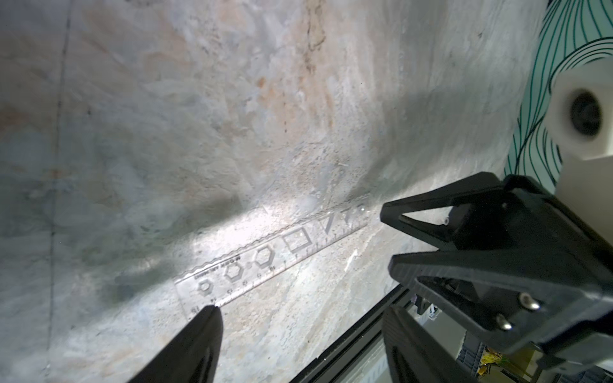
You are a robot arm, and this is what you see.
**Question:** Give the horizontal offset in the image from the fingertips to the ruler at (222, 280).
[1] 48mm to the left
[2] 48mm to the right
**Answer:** [1] 48mm to the left

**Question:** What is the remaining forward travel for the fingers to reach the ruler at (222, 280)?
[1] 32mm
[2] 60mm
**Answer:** [1] 32mm

